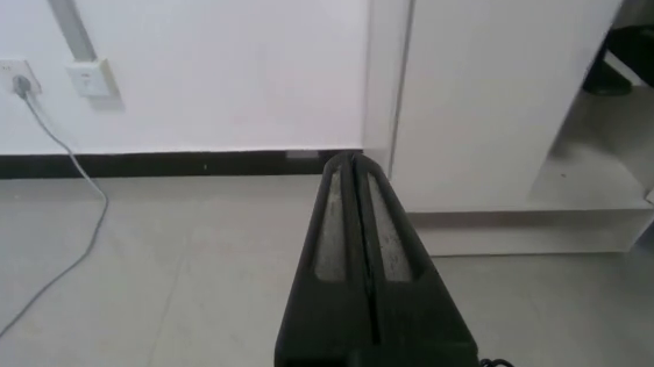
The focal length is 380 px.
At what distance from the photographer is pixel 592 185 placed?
76.9 cm

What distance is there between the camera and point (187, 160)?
0.952 m

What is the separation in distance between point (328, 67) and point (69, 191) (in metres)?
0.710

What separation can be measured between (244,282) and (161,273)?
0.175m

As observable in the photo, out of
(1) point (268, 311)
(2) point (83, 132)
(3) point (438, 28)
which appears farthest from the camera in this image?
(2) point (83, 132)

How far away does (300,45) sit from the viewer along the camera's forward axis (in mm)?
796

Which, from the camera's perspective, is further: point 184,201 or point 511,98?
point 184,201

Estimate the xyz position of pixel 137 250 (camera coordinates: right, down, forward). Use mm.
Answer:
(-411, 145, 812)

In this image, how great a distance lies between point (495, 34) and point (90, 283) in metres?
0.842

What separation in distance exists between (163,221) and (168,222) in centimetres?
1.1

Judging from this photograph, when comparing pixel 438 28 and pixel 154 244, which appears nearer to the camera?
pixel 438 28

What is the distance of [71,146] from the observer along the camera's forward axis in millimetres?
917

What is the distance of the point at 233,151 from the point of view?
3.098ft

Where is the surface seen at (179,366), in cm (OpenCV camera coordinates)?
(-25.2, 31.2, 63.9)

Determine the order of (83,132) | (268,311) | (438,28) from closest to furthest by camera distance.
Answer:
1. (438,28)
2. (268,311)
3. (83,132)

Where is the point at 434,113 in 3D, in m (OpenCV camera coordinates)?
(0.162, -0.106, 0.578)

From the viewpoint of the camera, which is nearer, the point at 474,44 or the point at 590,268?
the point at 474,44

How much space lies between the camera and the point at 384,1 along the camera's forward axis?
592 millimetres

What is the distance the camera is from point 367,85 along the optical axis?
2.729 feet

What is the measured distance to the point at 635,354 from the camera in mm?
679

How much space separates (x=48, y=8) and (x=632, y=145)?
46.99 inches

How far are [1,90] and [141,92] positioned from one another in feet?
0.996

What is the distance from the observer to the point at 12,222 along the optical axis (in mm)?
860
